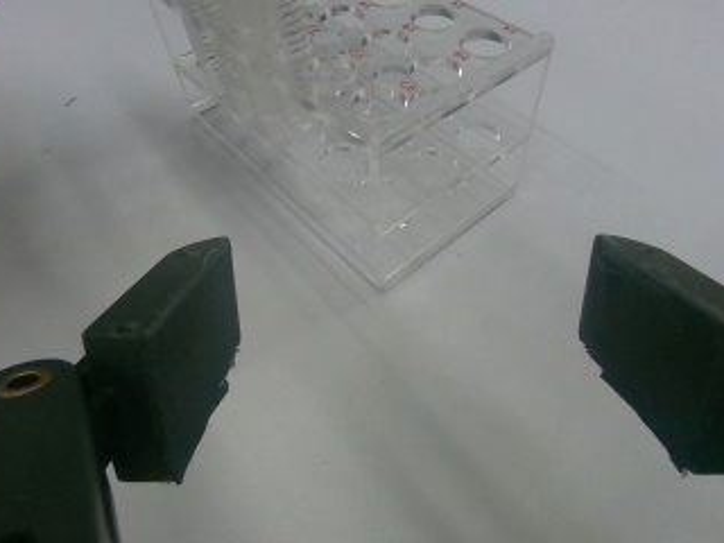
- Give the depth of point x=225, y=360 relative to the camera. I need it in cm. A rough figure will do. Tell me briefly.
- Point x=225, y=360 lies at roughly 9 centimeters from the camera.
- Point x=722, y=175 — depth in cm? A rough figure will do. Tell me briefly.
- The z-distance from the camera to point x=722, y=175 is 22 centimeters.
- Estimate the distance between the camera and point x=564, y=322. I need it in cm. A rough figure will do. Tell me briefly.
- The camera is separated from point x=564, y=322 by 18 centimeters.
- Is point x=602, y=503 further away from the camera than point x=675, y=134? Return a boolean.
- False
- Estimate how far from the lens point x=584, y=514 is. I need it in cm. A rough figure will do. Tell me briefly.
- In camera coordinates, point x=584, y=514 has a depth of 14 centimeters.
- Quick check: how far is point x=602, y=503 from point x=722, y=175 in cm? A rough figure will do. Use a full sentence.
- The vector from point x=602, y=503 to point x=722, y=175 has a length of 16 centimeters.
